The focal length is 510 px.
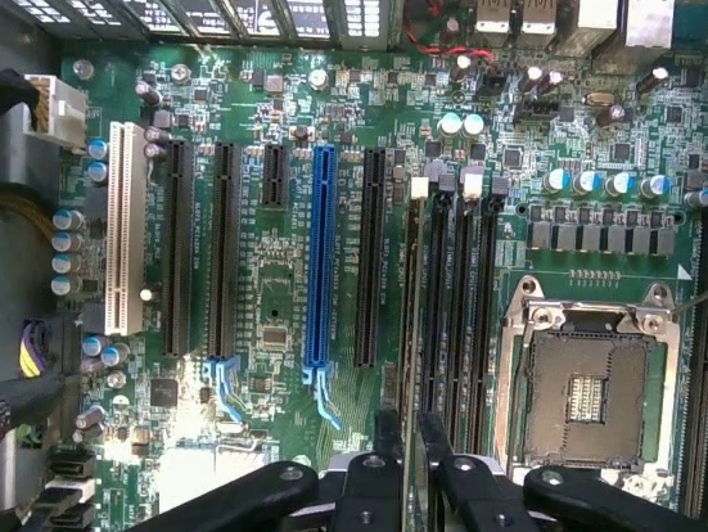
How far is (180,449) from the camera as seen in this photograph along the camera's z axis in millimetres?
212

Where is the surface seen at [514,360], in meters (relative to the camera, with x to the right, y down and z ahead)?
(0.068, 0.040, 0.211)

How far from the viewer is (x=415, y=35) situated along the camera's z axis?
209 mm

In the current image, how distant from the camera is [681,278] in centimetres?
20.9

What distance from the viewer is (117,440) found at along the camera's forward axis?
0.218 m

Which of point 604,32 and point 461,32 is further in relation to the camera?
point 461,32

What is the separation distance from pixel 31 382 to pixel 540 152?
20.5 cm

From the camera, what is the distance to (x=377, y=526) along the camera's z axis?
0.081 metres

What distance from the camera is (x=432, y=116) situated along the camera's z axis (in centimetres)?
21.2

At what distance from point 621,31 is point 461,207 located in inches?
3.32

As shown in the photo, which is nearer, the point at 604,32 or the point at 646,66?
the point at 604,32

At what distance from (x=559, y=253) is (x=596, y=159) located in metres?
0.042

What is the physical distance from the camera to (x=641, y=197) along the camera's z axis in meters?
0.209

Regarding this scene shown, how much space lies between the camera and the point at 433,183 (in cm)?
20.7

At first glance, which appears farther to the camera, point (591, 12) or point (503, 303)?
point (503, 303)

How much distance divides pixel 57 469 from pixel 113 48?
179 mm

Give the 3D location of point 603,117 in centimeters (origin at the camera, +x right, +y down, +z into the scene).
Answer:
(10.1, -6.0, 20.4)

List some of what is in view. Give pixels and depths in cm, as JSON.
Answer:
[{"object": "motherboard", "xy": [275, 293], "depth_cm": 21.5}, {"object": "CPU socket", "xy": [589, 388], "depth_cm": 21.0}]
